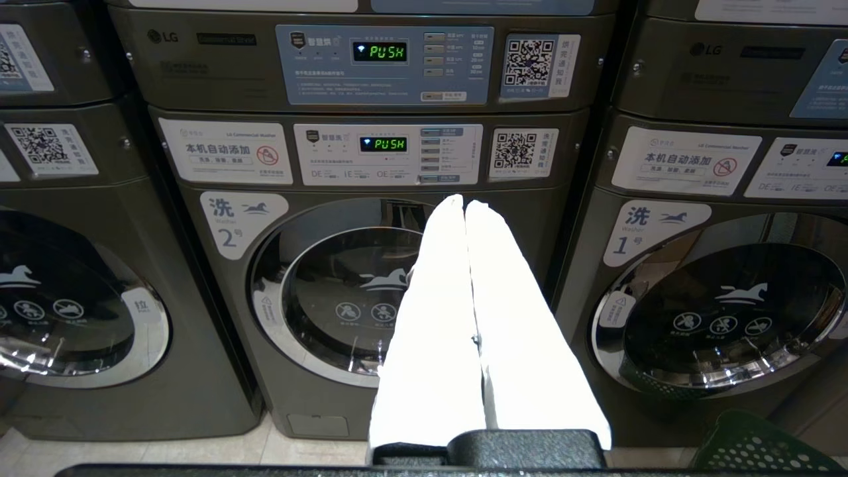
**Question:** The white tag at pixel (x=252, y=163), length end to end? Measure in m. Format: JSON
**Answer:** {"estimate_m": 0.181}

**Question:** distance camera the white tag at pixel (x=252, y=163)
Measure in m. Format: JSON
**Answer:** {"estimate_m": 0.668}

